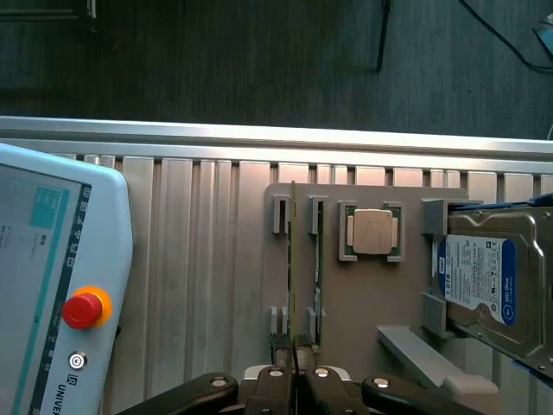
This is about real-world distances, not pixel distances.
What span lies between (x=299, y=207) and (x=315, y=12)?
3.765 ft

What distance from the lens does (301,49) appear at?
47.94 inches

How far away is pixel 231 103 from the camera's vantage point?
1194 mm

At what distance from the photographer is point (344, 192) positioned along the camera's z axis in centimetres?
34.5

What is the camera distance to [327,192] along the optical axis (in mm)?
344

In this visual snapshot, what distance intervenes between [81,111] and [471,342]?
4.245 feet

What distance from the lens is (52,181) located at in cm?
30.7

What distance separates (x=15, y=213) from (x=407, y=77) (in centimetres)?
126.9

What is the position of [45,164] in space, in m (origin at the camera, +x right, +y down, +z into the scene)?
(-0.208, -0.042, 0.304)

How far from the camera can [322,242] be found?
31.6 centimetres

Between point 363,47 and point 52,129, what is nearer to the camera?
point 52,129

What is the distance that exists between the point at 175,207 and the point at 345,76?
3.472 feet

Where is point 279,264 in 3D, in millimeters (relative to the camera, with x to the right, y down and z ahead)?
(4, 53, 340)

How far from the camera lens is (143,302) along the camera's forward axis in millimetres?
342

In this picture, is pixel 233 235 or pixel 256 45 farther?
pixel 256 45

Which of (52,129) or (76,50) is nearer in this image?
(52,129)

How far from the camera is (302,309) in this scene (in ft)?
1.105
